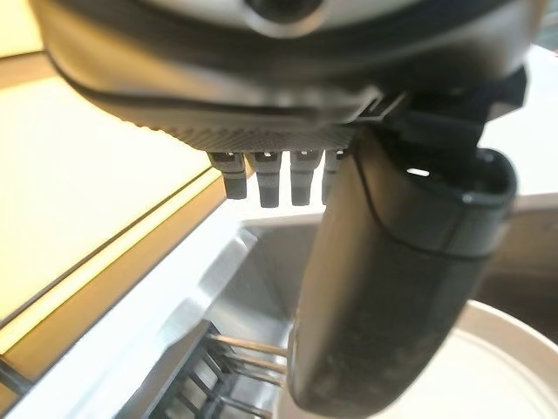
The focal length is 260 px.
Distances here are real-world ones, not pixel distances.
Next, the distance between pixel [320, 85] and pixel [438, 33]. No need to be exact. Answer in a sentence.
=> It comes to 19 millimetres.
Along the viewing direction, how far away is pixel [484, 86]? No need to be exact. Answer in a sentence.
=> It's 47 millimetres away.
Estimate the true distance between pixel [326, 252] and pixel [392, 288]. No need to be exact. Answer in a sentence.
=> I get 17 millimetres.
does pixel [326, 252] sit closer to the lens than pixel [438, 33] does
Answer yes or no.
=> No.
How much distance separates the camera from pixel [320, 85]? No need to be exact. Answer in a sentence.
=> Its depth is about 48 millimetres.
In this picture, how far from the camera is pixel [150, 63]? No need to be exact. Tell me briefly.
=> Somewhere near 45 millimetres.
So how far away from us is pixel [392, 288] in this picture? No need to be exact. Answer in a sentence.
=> That's 53 millimetres.
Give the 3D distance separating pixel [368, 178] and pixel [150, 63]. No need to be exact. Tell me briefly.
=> Straight line: 43 millimetres.
